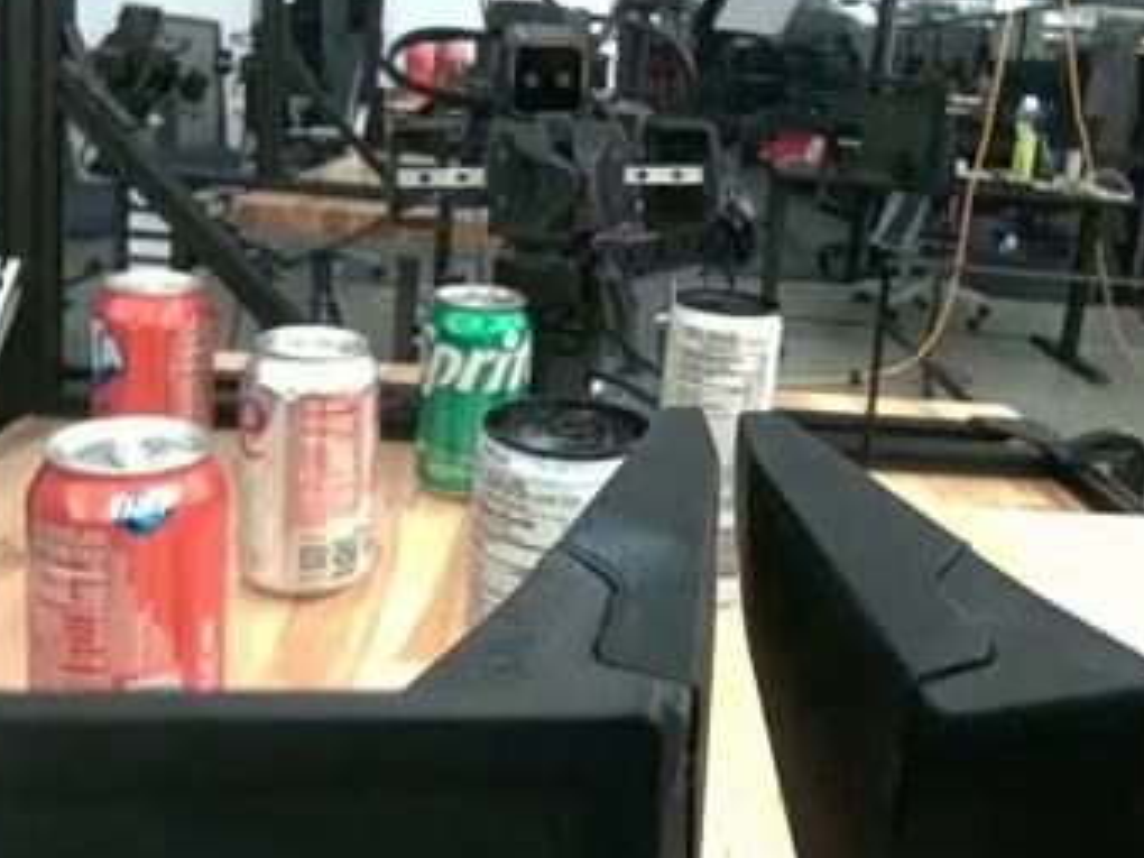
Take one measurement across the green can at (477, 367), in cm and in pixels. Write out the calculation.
True span ≈ 13.3 cm
Edges: (463, 492), (486, 288)
Apparent span = √((486 − 463)² + (492 − 288)²) = 205 px
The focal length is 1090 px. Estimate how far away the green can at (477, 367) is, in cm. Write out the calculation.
Distance from the camera = focal length × true span / apparent span = 1090 × 13.3 / 205 = 70.7 cm
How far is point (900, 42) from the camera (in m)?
4.27
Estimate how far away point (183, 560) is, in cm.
39.1
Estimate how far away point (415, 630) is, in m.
0.56
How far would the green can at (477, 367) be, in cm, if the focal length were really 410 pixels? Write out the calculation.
Distance from the camera = focal length × true span / apparent span = 410 × 13.3 / 205 = 26.6 cm
